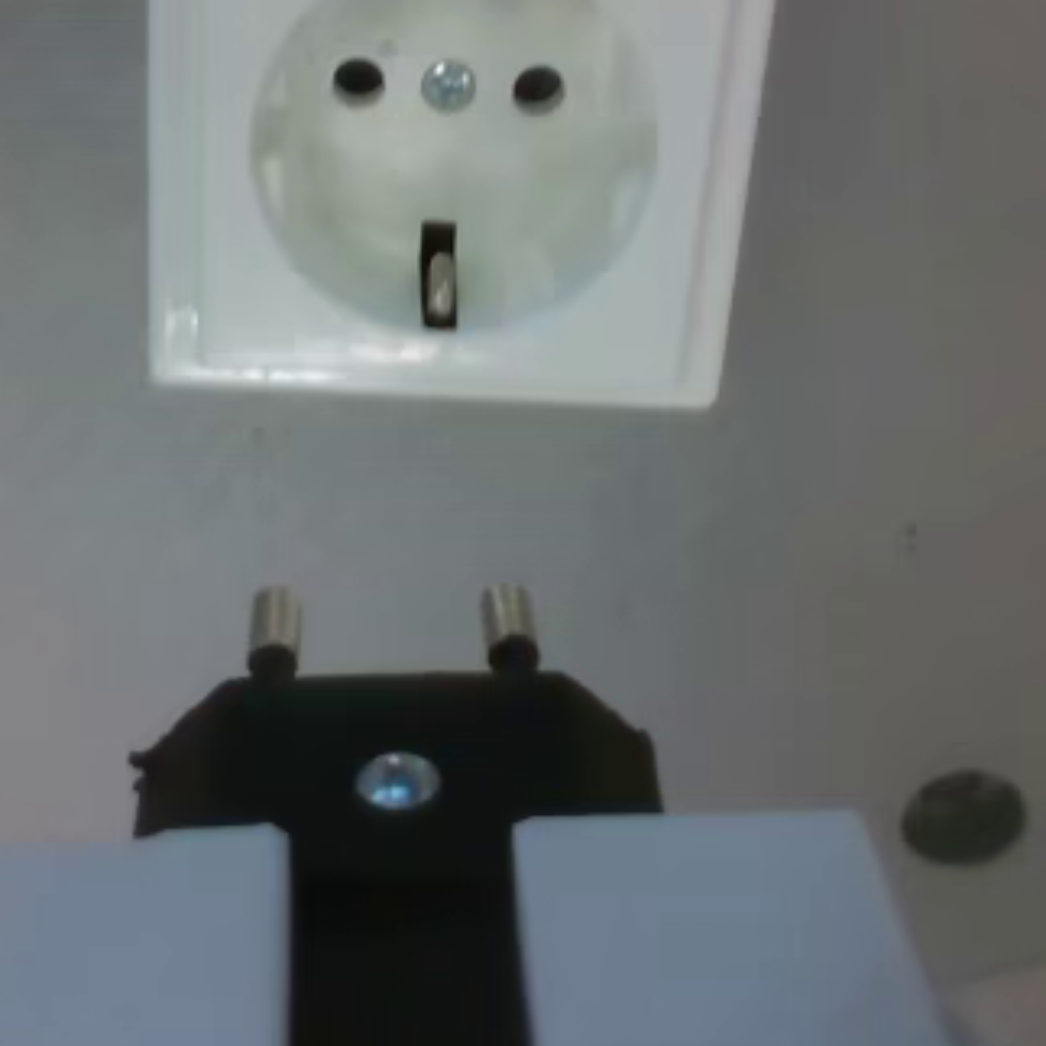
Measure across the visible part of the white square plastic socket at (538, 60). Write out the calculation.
Actual size ≈ 5.8 cm
Endpoints: (151, 43), (762, 71)
Apparent size = √((762 − 151)² + (71 − 43)²) = 612 px
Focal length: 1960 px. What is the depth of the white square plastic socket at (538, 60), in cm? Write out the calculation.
Distance = focal length × actual size / apparent size = 1960 × 5.8 / 612 = 18.6 cm
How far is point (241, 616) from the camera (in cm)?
27.7
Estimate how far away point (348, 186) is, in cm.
21.0
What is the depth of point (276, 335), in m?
0.200
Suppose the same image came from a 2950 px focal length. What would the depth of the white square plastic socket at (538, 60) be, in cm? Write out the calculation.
Distance = focal length × actual size / apparent size = 2950 × 5.8 / 612 = 28.0 cm
